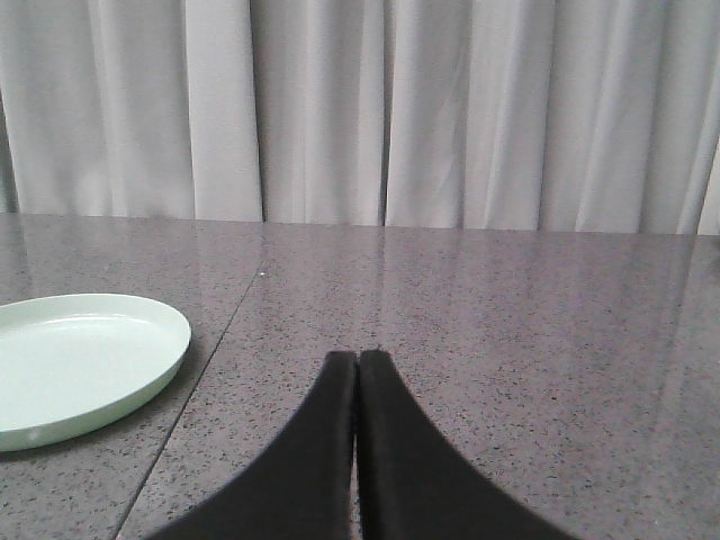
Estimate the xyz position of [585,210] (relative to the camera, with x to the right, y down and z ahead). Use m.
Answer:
(0.316, -0.059, 0.780)

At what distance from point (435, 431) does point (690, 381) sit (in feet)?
1.25

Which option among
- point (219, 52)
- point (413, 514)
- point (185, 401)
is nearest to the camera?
point (413, 514)

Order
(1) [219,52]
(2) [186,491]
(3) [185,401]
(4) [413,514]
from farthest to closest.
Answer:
(1) [219,52], (3) [185,401], (2) [186,491], (4) [413,514]

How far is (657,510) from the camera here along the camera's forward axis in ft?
0.90

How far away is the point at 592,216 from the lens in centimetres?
77.9

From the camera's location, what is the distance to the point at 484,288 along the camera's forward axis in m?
0.55

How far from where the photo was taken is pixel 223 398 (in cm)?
34.1

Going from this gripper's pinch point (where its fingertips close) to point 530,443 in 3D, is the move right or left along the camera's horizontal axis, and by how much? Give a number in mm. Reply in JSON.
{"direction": "right", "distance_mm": 98}

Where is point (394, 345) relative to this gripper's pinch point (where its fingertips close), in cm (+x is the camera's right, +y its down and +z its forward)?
(2.7, 4.0, 29.8)

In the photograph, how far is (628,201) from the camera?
768mm

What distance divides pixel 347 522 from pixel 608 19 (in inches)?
31.27

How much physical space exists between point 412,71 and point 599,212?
323mm

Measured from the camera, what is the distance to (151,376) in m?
0.36

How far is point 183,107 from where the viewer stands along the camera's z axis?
737 millimetres

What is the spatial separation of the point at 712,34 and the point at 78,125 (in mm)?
834

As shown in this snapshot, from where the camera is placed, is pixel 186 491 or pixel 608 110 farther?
pixel 608 110

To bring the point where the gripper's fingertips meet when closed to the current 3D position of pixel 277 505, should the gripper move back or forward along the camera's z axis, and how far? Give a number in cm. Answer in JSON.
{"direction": "back", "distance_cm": 5.7}

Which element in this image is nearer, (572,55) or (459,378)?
(459,378)

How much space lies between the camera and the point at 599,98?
743mm

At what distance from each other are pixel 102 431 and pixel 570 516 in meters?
0.25

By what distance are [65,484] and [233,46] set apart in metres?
0.57

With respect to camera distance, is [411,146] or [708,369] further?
[411,146]

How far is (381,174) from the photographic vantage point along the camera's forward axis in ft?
2.54

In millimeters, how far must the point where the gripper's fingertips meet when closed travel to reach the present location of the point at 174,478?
197

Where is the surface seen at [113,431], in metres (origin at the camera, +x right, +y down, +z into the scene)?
(-0.138, 0.101, 0.315)

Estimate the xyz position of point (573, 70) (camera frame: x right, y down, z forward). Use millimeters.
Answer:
(284, -242, 740)
